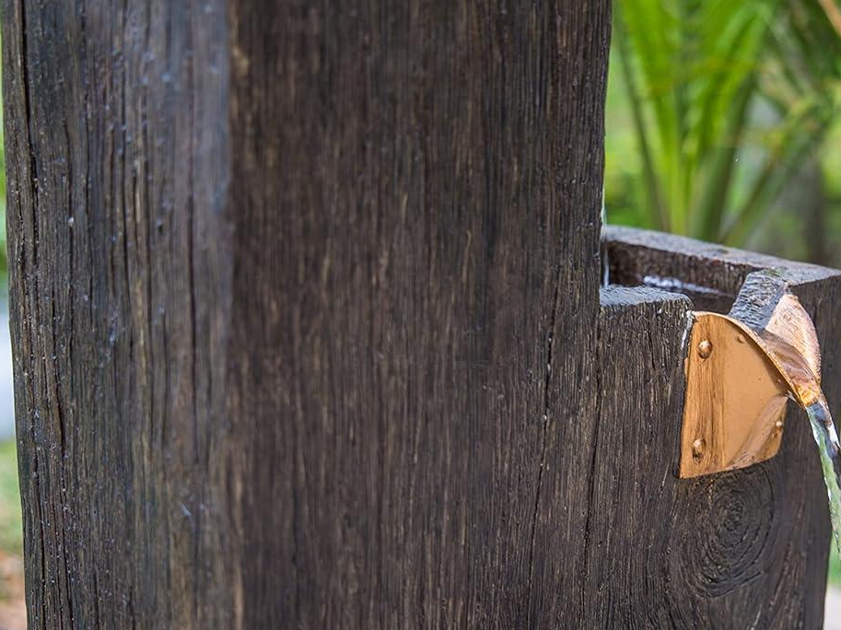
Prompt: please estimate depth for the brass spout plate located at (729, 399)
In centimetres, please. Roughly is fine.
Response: 109 centimetres

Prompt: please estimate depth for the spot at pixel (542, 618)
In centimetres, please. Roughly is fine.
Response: 105 centimetres

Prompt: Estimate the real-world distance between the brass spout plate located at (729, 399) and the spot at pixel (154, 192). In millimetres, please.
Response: 346 millimetres

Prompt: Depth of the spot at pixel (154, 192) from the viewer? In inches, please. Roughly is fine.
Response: 39 inches

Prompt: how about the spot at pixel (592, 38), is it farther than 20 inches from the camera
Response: yes

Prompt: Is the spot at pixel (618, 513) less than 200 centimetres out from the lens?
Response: yes

